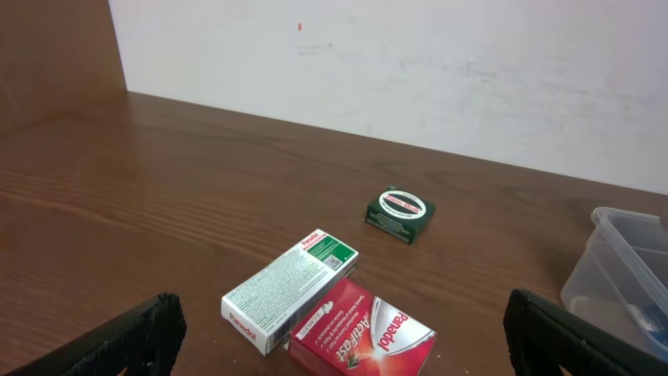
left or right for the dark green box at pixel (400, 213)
right
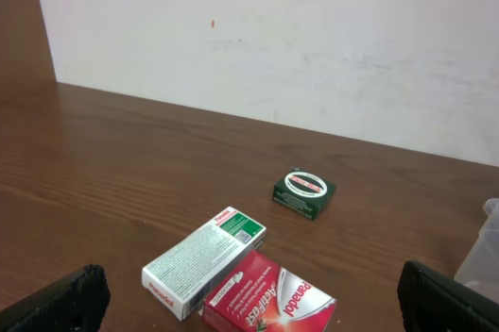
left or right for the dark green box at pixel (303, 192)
right
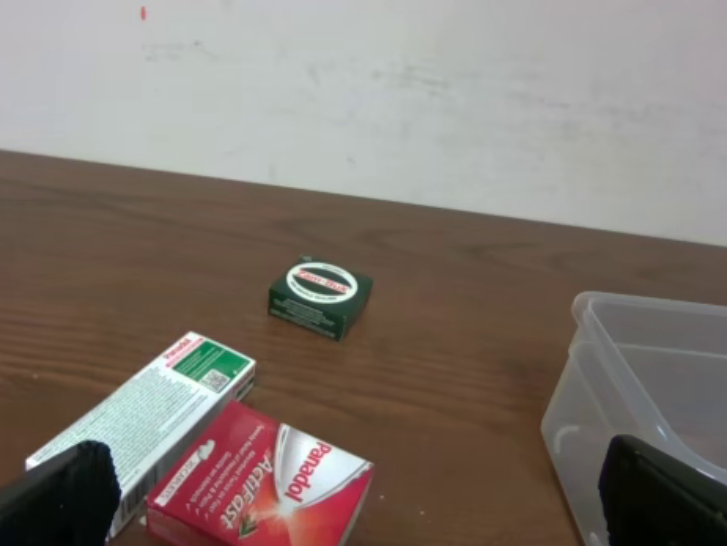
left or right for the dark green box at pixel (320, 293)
left
